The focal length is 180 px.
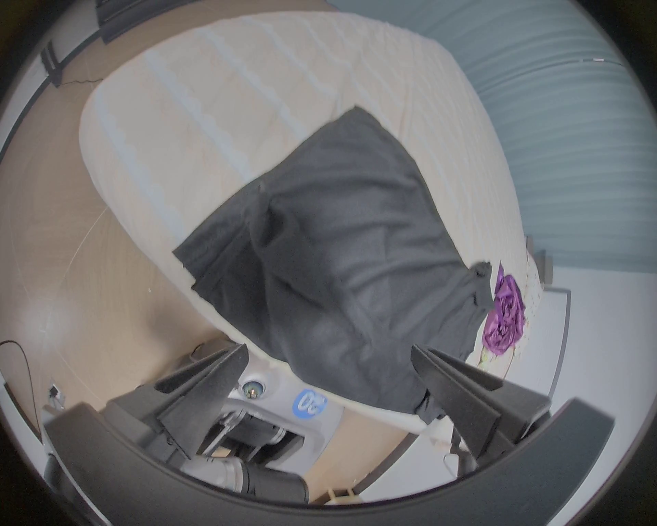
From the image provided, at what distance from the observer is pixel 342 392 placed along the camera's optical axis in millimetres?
197

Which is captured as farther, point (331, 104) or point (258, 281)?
point (331, 104)

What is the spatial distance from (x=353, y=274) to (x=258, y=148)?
0.16 meters

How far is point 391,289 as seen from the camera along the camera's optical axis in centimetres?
21.4

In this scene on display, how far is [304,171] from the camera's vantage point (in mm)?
161

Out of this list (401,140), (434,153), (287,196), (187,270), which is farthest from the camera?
(434,153)

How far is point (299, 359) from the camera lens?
16.9 centimetres

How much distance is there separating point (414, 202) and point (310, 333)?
0.21 metres

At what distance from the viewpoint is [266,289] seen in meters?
0.15

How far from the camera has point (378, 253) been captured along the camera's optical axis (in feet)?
0.66

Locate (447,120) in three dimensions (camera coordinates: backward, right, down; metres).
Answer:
(-0.313, 0.299, -0.356)

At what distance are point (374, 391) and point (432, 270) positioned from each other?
201 millimetres

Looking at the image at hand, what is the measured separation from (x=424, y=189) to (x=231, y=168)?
25.6cm

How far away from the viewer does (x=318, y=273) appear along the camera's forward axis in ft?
0.56

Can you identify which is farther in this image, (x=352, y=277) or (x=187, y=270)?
(x=352, y=277)

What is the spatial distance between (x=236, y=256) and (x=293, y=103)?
0.18m

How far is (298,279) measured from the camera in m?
0.16

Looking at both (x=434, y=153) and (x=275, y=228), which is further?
(x=434, y=153)

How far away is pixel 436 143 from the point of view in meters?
0.28

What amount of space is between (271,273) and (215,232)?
0.194 ft

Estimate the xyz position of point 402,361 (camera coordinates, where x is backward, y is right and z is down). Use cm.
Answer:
(-23.6, 11.3, 14.8)

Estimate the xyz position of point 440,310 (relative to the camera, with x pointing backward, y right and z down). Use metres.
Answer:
(-0.276, 0.199, 0.083)

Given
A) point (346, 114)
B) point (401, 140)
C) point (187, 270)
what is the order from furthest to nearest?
point (401, 140) > point (346, 114) > point (187, 270)
